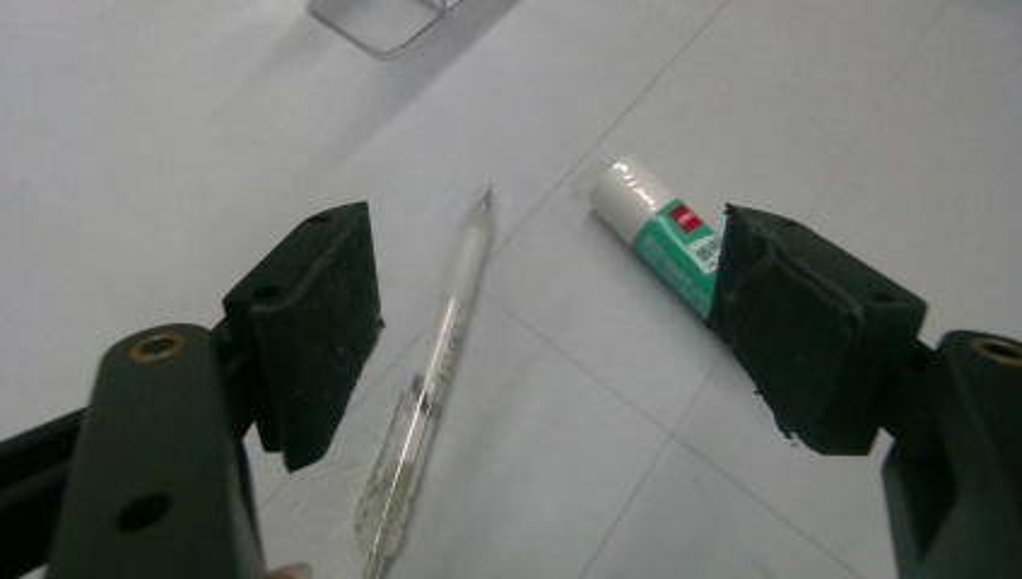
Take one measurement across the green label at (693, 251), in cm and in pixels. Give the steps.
Actual size ≈ 2.3 cm
Edges: (665, 280), (711, 234)
Size in the image = sqrt((711 - 665)^2 + (280 - 234)^2) = 65 px
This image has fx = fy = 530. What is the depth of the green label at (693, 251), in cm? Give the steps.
Distance from the camera = focal length * actual size / size in the image = 530 * 2.3 / 65 = 18.8 cm
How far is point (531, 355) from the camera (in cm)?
19.3
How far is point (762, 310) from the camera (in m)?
0.095
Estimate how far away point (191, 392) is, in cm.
6.6
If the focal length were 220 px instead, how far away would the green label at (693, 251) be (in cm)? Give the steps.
Distance from the camera = focal length * actual size / size in the image = 220 * 2.3 / 65 = 7.8 cm
